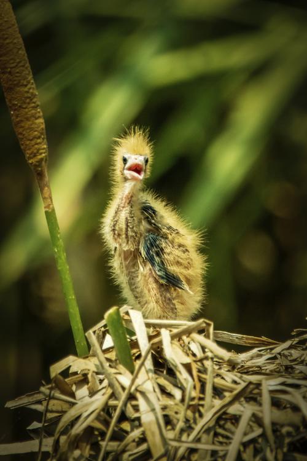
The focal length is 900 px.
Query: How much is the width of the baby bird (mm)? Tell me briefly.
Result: The baby bird: about 61 mm.
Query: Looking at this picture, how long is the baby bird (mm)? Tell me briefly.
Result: Estimated 132 mm.
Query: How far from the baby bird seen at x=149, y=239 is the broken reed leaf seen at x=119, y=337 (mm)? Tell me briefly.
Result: Roughly 122 mm.
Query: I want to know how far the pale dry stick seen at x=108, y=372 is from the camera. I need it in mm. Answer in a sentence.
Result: The depth is 509 mm.
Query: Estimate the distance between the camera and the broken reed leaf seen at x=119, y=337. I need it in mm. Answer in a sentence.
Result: That's 511 mm.
